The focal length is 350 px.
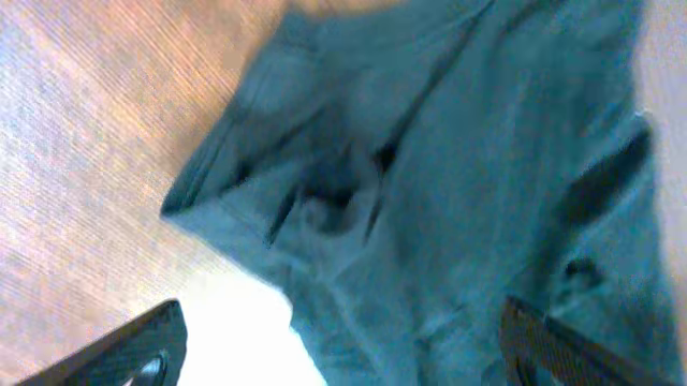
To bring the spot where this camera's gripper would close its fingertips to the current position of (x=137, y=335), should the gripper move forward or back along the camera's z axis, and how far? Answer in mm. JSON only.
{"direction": "back", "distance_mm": 21}

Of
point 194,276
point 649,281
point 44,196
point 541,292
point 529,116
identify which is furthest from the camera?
point 649,281

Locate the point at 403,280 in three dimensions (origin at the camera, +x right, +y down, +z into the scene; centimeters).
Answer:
(3.8, 5.6, 22.5)

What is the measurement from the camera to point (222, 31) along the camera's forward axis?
16.4cm

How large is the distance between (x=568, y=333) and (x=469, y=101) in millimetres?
168

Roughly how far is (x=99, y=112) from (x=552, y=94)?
0.26 metres

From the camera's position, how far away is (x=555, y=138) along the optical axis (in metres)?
0.24

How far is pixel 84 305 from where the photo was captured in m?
0.17

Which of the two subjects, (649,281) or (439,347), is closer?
(439,347)

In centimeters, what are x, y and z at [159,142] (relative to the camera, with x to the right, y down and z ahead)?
(-8.9, -2.5, 16.6)

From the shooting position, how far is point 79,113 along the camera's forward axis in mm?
154

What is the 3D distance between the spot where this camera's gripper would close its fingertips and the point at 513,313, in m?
0.04

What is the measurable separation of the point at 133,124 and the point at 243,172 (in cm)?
5.4

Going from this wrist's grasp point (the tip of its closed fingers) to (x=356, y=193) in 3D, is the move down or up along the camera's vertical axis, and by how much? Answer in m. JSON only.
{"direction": "up", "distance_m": 0.034}

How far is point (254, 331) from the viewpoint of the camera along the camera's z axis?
20.6 centimetres

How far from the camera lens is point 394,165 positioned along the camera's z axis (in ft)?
0.68

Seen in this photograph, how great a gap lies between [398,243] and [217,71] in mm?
141

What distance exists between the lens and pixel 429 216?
0.729 feet

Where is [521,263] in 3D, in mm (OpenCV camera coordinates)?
(128, 50, 252)

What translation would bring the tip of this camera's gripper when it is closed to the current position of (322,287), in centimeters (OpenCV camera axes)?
(-1.2, 2.2, 11.1)

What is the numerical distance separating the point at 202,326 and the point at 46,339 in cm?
7.2

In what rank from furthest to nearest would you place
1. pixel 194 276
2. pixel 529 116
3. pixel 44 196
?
pixel 529 116
pixel 194 276
pixel 44 196

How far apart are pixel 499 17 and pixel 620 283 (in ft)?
0.82

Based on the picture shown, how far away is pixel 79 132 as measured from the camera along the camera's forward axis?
0.509 feet

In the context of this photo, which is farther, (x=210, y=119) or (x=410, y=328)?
(x=410, y=328)

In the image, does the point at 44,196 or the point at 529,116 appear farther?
the point at 529,116

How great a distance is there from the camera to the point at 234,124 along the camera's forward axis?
0.571 feet
